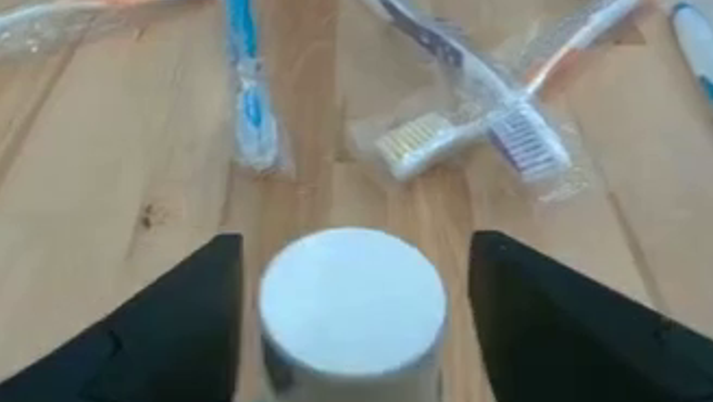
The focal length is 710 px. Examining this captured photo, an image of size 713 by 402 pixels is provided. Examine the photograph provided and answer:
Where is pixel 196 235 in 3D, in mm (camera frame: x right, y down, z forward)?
(-49, 10, 212)

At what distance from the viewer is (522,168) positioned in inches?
8.69

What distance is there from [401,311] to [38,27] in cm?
26.9

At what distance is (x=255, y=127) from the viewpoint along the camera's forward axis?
235 mm

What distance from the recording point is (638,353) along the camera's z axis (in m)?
0.071

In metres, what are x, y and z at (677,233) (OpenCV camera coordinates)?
(0.095, 0.009, 0.219)

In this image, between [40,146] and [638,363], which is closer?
[638,363]

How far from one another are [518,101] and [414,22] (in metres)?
0.073

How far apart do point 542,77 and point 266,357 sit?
217mm

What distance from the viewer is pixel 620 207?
0.226 m

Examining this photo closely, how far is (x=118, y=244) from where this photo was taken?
0.209 metres

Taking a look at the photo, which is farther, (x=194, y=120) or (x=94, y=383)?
(x=194, y=120)

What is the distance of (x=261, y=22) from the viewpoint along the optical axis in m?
0.308

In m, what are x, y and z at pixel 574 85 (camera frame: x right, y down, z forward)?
(0.084, -0.045, 0.275)

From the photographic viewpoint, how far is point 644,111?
0.862 feet

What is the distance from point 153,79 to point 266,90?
0.052 metres

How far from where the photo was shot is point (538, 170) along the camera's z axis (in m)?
0.219

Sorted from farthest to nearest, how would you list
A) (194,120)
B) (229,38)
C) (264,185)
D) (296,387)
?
(229,38), (194,120), (264,185), (296,387)

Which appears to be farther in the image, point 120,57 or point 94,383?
point 120,57

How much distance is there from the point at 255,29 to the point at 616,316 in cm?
24.6

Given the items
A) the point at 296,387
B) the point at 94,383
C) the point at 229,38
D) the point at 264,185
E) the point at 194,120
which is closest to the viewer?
the point at 94,383

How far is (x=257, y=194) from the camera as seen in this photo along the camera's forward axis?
0.227 meters
